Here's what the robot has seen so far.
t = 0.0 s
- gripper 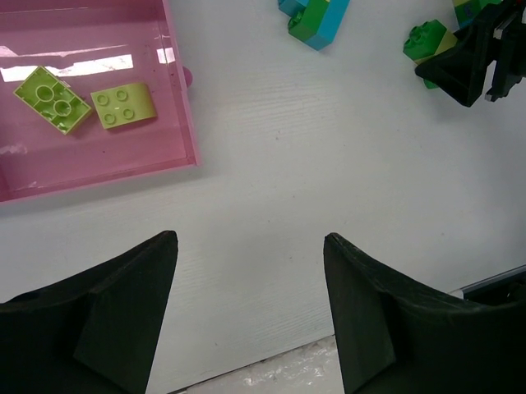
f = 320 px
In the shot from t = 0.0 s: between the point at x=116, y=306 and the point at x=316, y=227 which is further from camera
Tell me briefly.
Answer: I think the point at x=316, y=227.
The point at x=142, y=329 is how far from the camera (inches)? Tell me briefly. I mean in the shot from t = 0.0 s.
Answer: That's 4.3 inches.
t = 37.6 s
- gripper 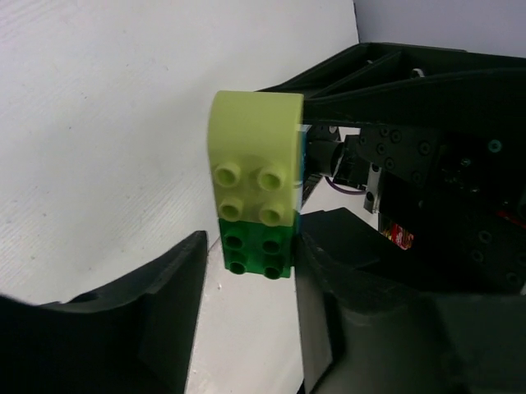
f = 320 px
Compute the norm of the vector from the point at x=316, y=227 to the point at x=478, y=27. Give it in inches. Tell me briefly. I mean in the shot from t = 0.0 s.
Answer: I'd say 9.5 inches.
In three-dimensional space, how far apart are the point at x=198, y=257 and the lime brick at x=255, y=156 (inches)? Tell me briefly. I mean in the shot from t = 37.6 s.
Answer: That's roughly 2.0 inches.
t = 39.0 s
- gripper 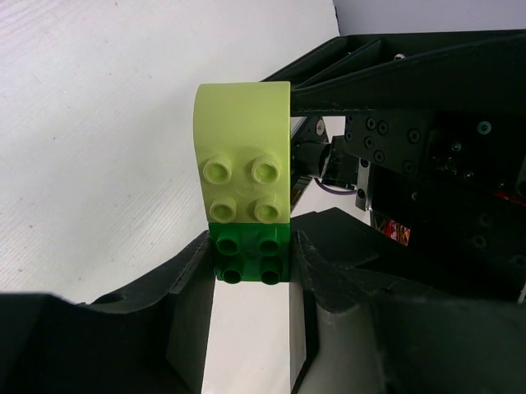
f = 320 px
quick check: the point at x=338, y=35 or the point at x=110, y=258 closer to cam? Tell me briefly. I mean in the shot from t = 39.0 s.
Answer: Pretty sure it's the point at x=110, y=258.
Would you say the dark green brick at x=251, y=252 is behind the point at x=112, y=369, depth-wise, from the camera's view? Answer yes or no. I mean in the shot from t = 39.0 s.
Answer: Yes
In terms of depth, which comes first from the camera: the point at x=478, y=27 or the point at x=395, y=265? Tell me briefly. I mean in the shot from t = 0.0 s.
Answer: The point at x=478, y=27 is nearer.
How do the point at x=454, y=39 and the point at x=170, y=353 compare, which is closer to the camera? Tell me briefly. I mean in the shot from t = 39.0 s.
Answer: That's the point at x=170, y=353.
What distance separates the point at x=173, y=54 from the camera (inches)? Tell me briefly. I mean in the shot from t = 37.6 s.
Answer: 13.1 inches or so.
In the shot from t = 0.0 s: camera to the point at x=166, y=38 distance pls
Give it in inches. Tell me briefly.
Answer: About 11.1 inches from the camera.
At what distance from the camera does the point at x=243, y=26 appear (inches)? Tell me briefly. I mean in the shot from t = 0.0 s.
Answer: Close to 12.5 inches.
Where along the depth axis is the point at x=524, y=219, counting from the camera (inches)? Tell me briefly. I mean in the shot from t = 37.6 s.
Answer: Somewhere near 4.7 inches.
